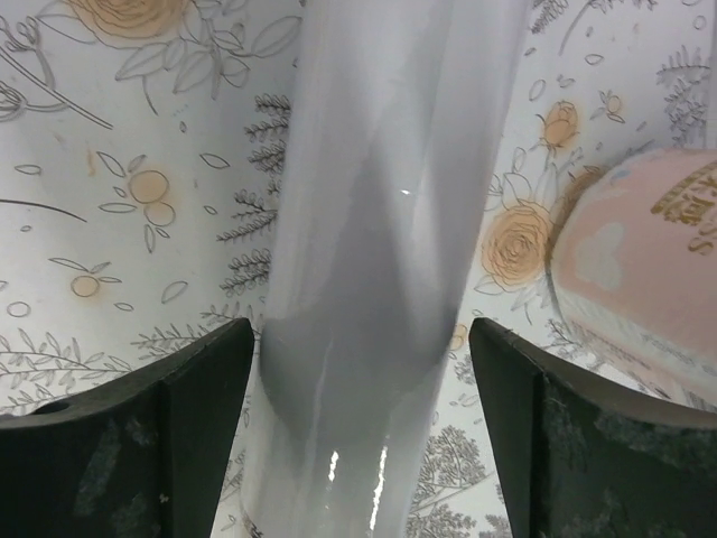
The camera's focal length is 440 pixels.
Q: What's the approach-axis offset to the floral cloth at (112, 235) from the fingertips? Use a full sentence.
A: The remaining forward travel before the fingers are even with the floral cloth at (112, 235) is 1.1 in.
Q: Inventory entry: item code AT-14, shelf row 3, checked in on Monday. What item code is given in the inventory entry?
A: AT-14
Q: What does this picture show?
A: It shows a close-up of a long, glossy pale object between dark gripper fingers, with a pinkish rounded object to the right on a white surface printed with flowers and leaves.
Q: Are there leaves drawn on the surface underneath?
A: Yes, there are.
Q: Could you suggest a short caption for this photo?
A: A smooth, pale grey object sits between two dark gripper fingers above a floral-patterned surface.
